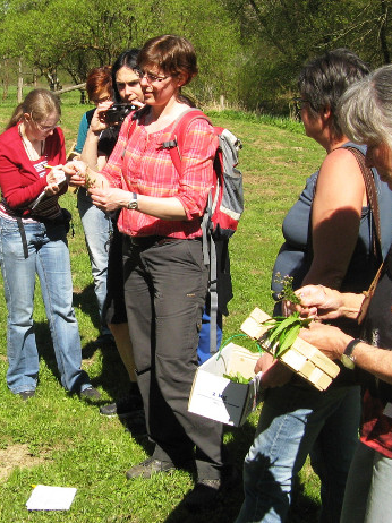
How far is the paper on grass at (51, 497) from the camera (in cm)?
367.7
